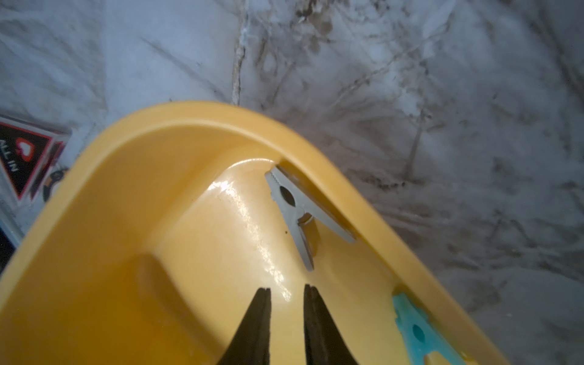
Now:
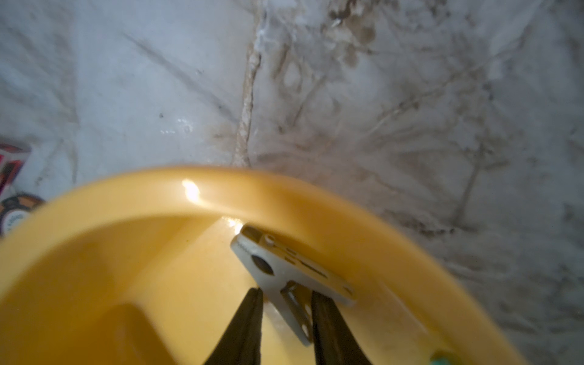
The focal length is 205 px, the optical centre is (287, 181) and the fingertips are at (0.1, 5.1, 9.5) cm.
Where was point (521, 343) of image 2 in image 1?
[467, 279]
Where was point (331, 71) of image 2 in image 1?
[299, 57]
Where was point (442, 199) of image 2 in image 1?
[393, 157]
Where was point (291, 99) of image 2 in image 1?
[270, 82]
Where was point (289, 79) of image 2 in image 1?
[267, 66]
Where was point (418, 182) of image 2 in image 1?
[374, 144]
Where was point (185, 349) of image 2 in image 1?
[194, 292]
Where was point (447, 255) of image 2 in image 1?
[400, 204]
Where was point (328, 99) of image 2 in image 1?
[298, 80]
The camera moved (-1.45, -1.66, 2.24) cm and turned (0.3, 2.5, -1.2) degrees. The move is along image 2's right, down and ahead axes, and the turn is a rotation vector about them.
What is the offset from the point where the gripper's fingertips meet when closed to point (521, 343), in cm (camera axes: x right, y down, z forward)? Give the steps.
In image 1: (467, 279)
Lens distortion: small
Corrected for the turn = (467, 279) rotated by (-0.3, -2.5, 1.2) degrees = (450, 280)
Shift in x = 450 - 521 = -71 px
Pixels from centre = 450 - 287 = 163 px
Depth = (focal length * move right - pixels from centre * move ahead) / shift = (205 * (-1.45) - 163 * 2.24) / (-71) = (-297.25 - 365.12) / (-71) = -662.37 / (-71) = 9.3 cm
Right of the camera: about 10.6 cm
Down from the camera: about 6.9 cm
Offset = (right, down, depth) - fingertips = (10.6, 6.9, 9.3) - (0.1, 5.1, 9.5) = (10.5, 1.8, -0.2) cm
Between the fingers? no
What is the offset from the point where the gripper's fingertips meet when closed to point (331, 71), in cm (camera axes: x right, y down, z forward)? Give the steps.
In image 1: (299, 57)
Lens distortion: small
Corrected for the turn = (299, 57) rotated by (-0.3, -2.5, 1.2) degrees = (293, 59)
Shift in x = 293 - 331 = -38 px
Pixels from centre = 293 - 287 = 6 px
Depth = (focal length * move right - pixels from centre * move ahead) / shift = (205 * (-1.45) - 6 * 2.24) / (-38) = (-297.25 - 13.44) / (-38) = -310.69 / (-38) = 8.2 cm
Right of the camera: about 1.7 cm
Down from the camera: about -4.1 cm
Offset = (right, down, depth) - fingertips = (1.7, -4.1, 8.2) - (0.1, 5.1, 9.5) = (1.6, -9.2, -1.3) cm
Between the fingers? no
